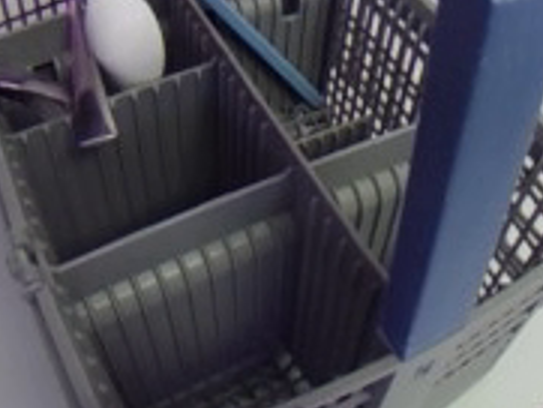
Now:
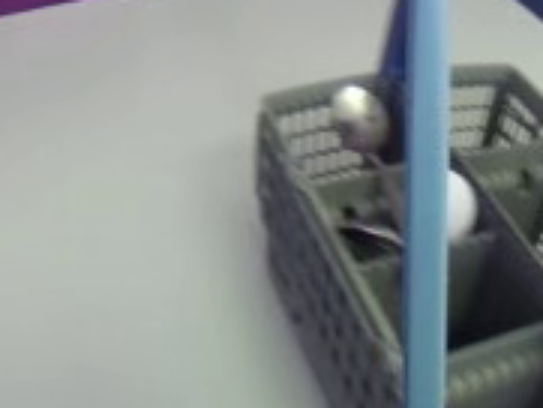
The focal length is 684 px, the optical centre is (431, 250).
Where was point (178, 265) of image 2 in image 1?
out of view
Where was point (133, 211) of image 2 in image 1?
out of view
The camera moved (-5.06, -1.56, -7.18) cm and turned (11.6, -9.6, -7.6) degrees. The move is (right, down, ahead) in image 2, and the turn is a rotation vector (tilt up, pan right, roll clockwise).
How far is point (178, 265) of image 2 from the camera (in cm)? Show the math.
Same point in image 1: out of view, so can't triangulate
Estimated depth ≈ 38.8 cm
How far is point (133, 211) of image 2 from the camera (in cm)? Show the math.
Same point in image 1: out of view, so can't triangulate
Estimated depth ≈ 41.0 cm
